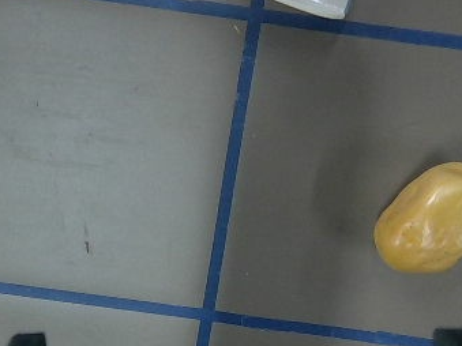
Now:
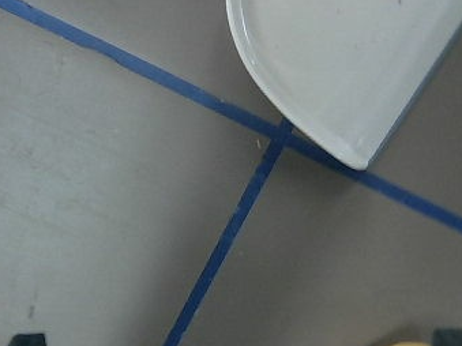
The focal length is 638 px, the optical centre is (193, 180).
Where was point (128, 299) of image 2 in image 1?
[167, 209]
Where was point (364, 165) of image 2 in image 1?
[342, 13]
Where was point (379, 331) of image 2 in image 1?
[408, 168]
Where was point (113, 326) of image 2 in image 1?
[162, 237]
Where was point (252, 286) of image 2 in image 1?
[276, 163]
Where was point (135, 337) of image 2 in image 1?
[185, 242]
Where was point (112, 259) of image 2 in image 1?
[141, 177]
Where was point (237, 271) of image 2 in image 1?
[257, 153]
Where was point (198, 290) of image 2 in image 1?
[227, 182]
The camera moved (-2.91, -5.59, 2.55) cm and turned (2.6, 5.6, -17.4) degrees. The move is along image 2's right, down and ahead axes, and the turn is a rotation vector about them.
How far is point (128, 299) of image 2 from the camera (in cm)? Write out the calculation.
Same point in image 1: (167, 209)
Lens distortion: small
Without the rotation = (167, 209) rotated by (-2.6, -5.6, 17.4) degrees = (93, 219)
Shift in y = 219 − 299 = -80 px
Pixels from centre = 219 − 180 = 39 px
Depth = (focal length × move down − pixels from centre × move ahead) / shift = (638 × (-5.59) − 39 × 2.55) / (-80) = (-3566.42 − 99.45) / (-80) = -3665.87 / (-80) = 45.8 cm
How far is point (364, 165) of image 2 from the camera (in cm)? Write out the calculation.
Same point in image 1: (342, 13)
Lens distortion: small
Without the rotation = (342, 13) rotated by (-2.6, -5.6, 17.4) degrees = (315, 88)
Shift in y = 88 − 165 = -77 px
Pixels from centre = 88 − 180 = -92 px
Depth = (focal length × move down − pixels from centre × move ahead) / shift = (638 × (-5.59) − (-92) × 2.55) / (-77) = (-3566.42 − (-234.6)) / (-77) = -3331.82 / (-77) = 43.3 cm
